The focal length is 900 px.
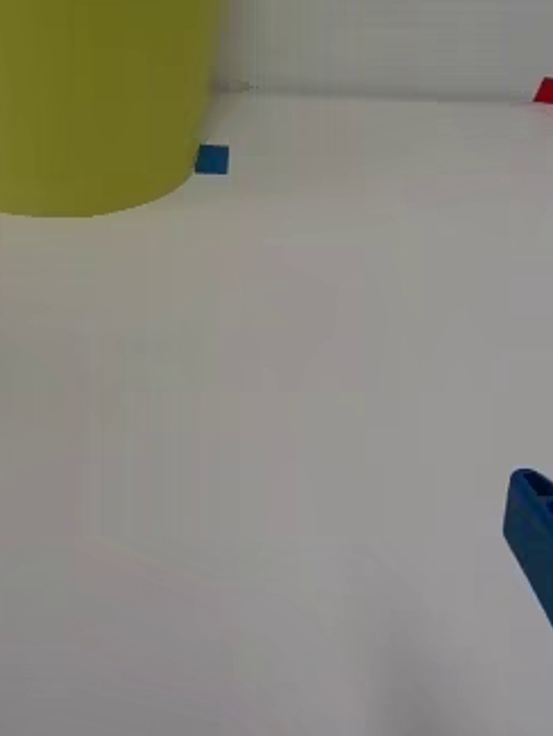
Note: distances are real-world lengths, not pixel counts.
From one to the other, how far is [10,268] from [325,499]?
18.9 centimetres

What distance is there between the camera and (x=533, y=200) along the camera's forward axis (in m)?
0.51

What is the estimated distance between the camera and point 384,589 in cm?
29.4

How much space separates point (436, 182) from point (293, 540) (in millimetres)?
278

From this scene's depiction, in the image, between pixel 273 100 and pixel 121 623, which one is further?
pixel 273 100

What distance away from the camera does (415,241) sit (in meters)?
0.46

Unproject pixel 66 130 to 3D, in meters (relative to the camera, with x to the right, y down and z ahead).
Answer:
(-0.100, -0.114, 0.410)

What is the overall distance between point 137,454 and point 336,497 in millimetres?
72

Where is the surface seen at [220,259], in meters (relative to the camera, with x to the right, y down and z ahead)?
(-0.027, -0.053, 0.430)

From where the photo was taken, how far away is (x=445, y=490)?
0.33 m

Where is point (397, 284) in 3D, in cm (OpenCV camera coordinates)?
(5.6, -4.1, 42.9)

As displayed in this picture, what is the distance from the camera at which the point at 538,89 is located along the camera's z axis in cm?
60.8

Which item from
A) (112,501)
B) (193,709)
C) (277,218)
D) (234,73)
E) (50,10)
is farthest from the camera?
(234,73)

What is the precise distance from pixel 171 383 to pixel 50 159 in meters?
0.14

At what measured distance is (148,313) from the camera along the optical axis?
0.39 m

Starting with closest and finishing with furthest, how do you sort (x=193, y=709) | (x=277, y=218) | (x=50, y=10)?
(x=193, y=709)
(x=50, y=10)
(x=277, y=218)

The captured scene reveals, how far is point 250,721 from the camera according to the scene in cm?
25.5

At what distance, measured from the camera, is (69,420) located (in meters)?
0.34

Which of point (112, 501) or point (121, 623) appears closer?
point (121, 623)

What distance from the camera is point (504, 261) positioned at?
1.485 feet

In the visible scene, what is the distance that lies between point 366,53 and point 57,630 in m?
0.44

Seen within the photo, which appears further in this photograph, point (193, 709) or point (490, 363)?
point (490, 363)

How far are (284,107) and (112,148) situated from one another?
0.622 ft
